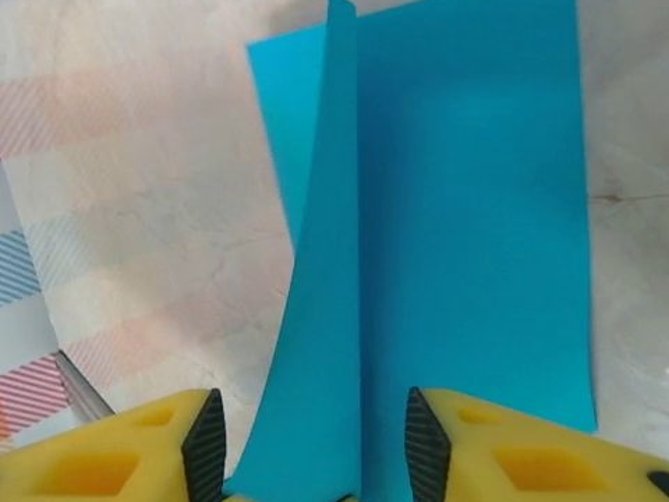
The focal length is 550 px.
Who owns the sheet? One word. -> Unknown
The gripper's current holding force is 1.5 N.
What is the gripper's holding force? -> 1.5 N
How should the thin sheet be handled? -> Grip it gently near an edge and move it slowly so it doesn't crease or tear.
Fingertips to the paper at pixel (467, 222), what's the distance? No need to be exact. -> 6 cm
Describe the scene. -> A blue sheet lies on a pale, creased surface, with one side folded or curled over. Two yellow gripper fingers with dark ribbed tips reach in from the bottom of the view. On the left, a checked pattern in red and blue is visible, partly through a translucent covering.
